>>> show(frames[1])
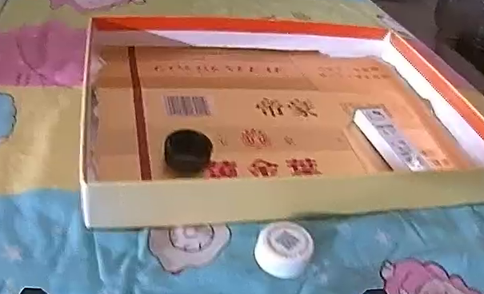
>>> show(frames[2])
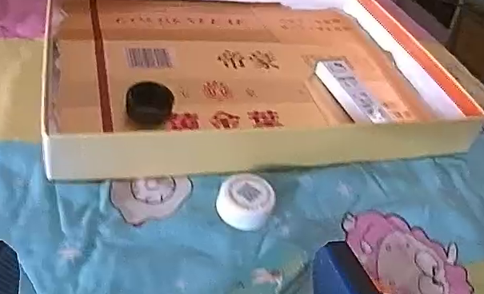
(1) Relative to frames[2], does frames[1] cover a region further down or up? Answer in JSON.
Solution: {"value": "up"}
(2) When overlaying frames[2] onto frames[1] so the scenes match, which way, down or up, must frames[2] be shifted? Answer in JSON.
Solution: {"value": "down"}
